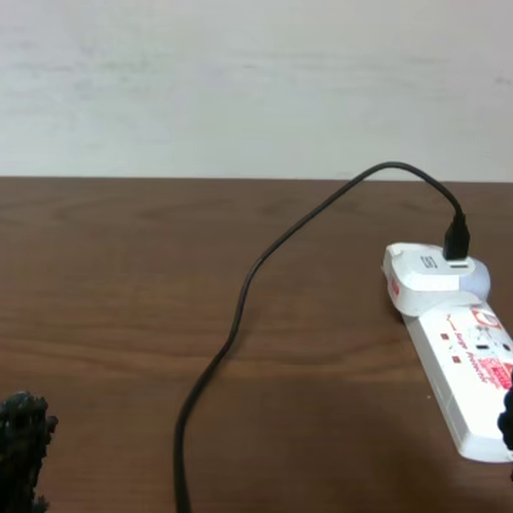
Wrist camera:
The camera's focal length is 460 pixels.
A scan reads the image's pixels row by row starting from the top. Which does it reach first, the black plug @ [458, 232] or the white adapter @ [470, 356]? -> the black plug
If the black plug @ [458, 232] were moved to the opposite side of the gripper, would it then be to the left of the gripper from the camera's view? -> yes
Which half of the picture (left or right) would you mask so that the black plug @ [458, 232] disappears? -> right
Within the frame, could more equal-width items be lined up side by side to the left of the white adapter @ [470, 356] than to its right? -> yes
